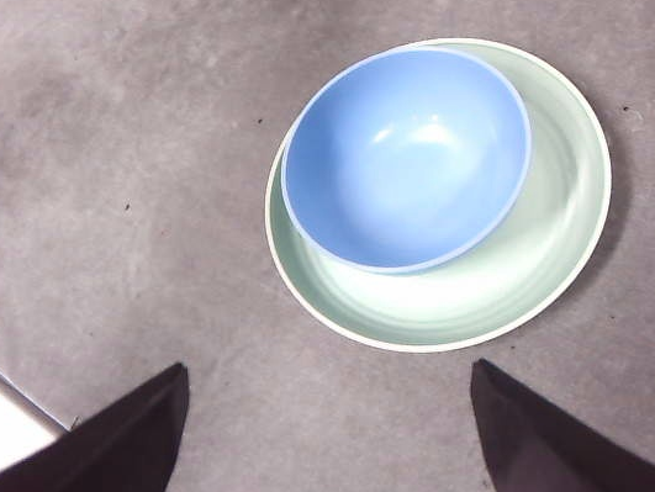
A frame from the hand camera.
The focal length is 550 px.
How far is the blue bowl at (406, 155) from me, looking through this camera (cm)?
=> Roughly 36.9 centimetres.
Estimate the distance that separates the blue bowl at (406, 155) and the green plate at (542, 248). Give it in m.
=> 0.107 metres or so.
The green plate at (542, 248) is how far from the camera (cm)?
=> 31.3 centimetres.
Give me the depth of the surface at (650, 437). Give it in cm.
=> Its depth is about 27.1 centimetres.
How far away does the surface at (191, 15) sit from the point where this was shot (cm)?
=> I'd say 48.3 centimetres.
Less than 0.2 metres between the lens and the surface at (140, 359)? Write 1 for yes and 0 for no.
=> 0
